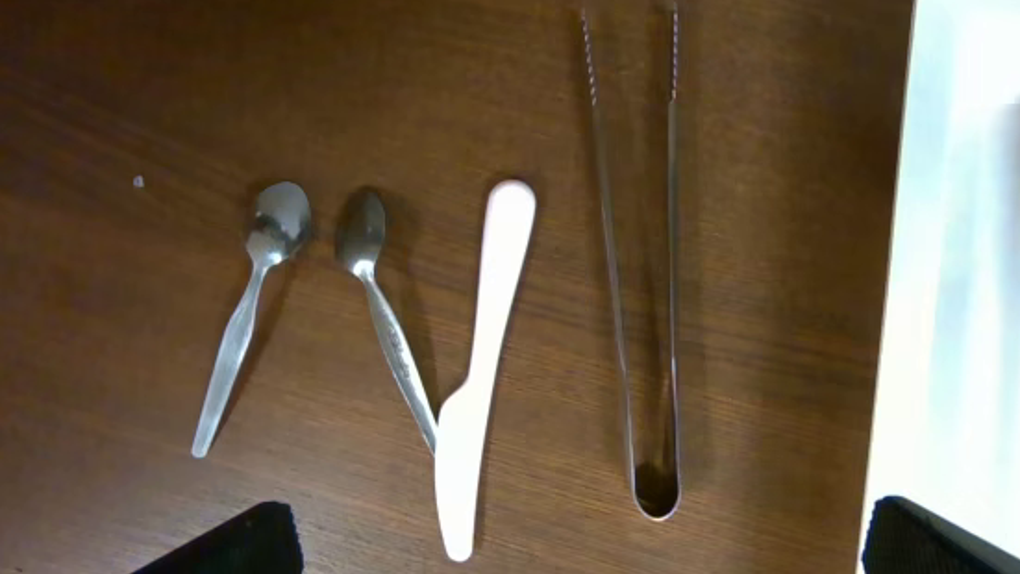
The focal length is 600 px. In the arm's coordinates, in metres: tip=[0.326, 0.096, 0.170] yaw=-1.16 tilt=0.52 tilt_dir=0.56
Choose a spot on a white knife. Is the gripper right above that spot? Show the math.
White knife: at (463, 417)
Going straight down, the gripper lands at: (618, 417)
Gap right in the image ≈ -0.071 m
Gap up in the image ≈ -0.002 m
Image right, in the arm's axes = (cos(yaw), sin(yaw)) = (cos(-1.16), sin(-1.16)) = (0.399, -0.917)
Image up, in the arm's axes = (-sin(yaw), cos(yaw)) = (0.917, 0.399)
Move = gap right × image right + gap up × image up = -0.071 × (0.399, -0.917) + (-0.002) × (0.917, 0.399) = (-0.030, 0.064) m
Goal = tip + move = (0.326, 0.096) + (-0.030, 0.064) = (0.296, 0.160) m
Distance to move = √((-0.030)² + 0.064²) = 0.071 m
Lined up (within 0.02 m)? 0.071 ≥ 0.02, so no
